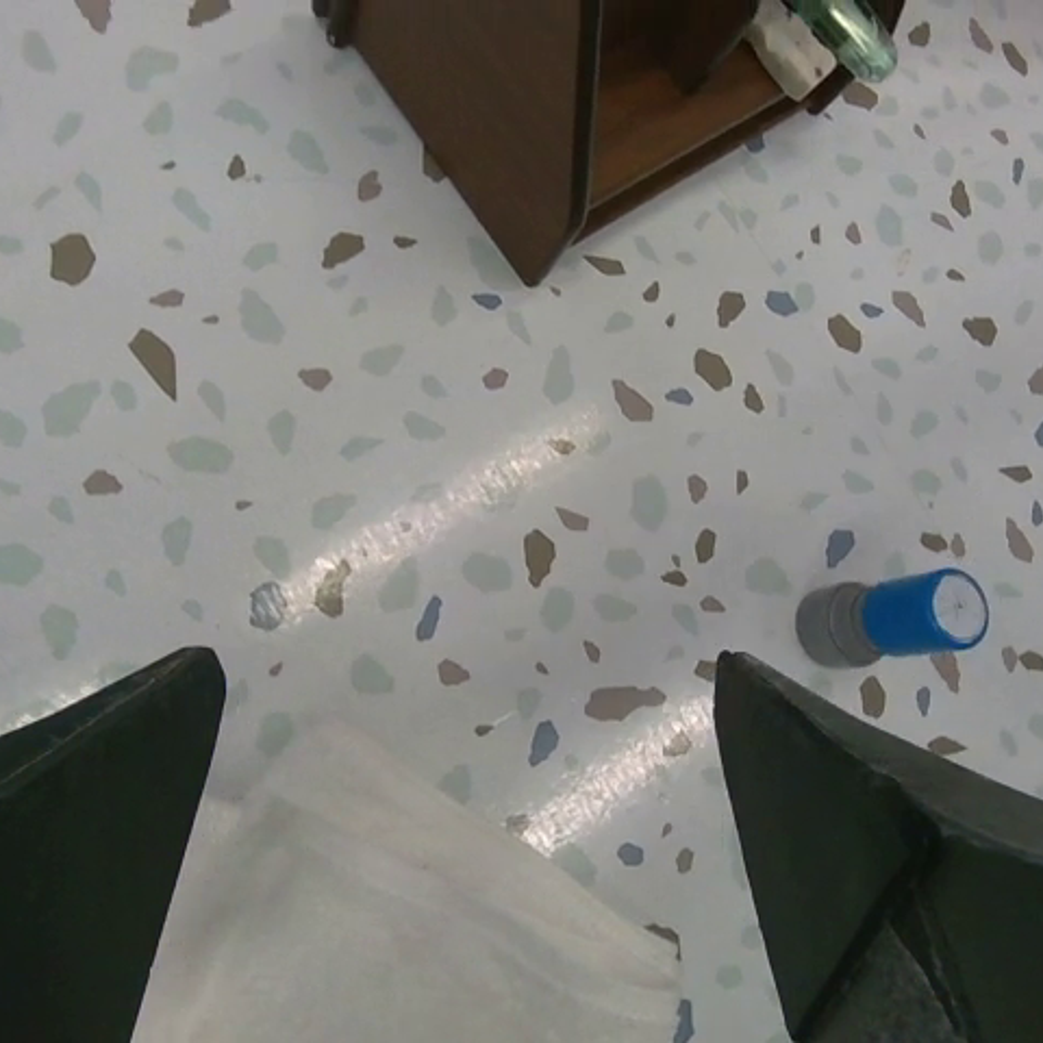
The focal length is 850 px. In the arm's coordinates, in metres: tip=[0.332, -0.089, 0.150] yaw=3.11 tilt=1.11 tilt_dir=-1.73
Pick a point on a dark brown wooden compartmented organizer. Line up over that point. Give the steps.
Dark brown wooden compartmented organizer: pixel (563, 109)
Spot straight below the gripper: (379, 704)
Offset right in the picture ≈ 0.041 m
Offset up in the picture ≈ 0.172 m
Picture right, in the arm's axes = (cos(yaw), sin(yaw)) = (cos(3.11), sin(3.11)) = (-1.000, 0.032)
Picture up, in the arm's axes = (-sin(yaw), cos(yaw)) = (-0.032, -1.000)
Move = offset right × picture right + offset up × picture up = 0.041 × (-1.000, 0.032) + 0.172 × (-0.032, -1.000) = (-0.047, -0.171) m
Target = tip + move = (0.332, -0.089) + (-0.047, -0.171) = (0.285, -0.260) m
Length of the move = √((-0.047)² + (-0.171)²) = 0.177 m
Lined up before moving (within 0.02 m)? 0.177 ≥ 0.02, so no
